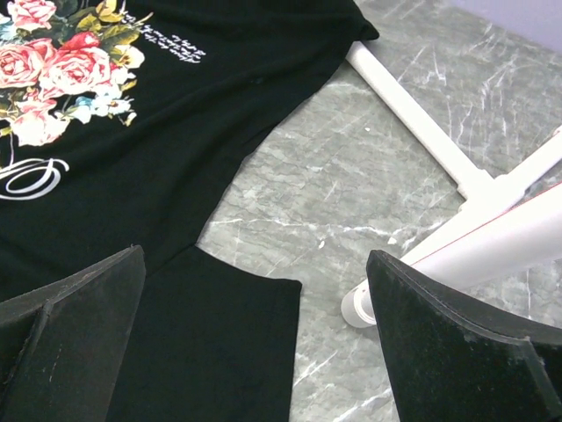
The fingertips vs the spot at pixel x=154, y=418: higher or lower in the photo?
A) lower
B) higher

B) higher

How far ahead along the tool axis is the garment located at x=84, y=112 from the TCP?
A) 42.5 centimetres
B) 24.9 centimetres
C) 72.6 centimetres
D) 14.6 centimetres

B) 24.9 centimetres

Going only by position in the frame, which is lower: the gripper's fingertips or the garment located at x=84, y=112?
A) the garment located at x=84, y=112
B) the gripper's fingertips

B) the gripper's fingertips

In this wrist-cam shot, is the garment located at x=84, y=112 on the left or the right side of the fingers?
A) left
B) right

A) left

